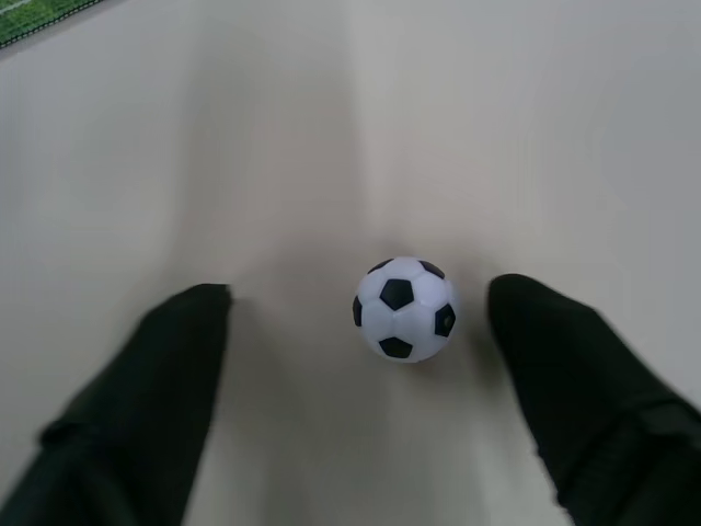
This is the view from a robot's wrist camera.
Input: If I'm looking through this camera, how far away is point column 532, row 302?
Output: 79 millimeters.
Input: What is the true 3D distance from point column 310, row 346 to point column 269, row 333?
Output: approx 11 millimeters
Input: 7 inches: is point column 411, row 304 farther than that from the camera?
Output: no
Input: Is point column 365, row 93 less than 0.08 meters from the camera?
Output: no
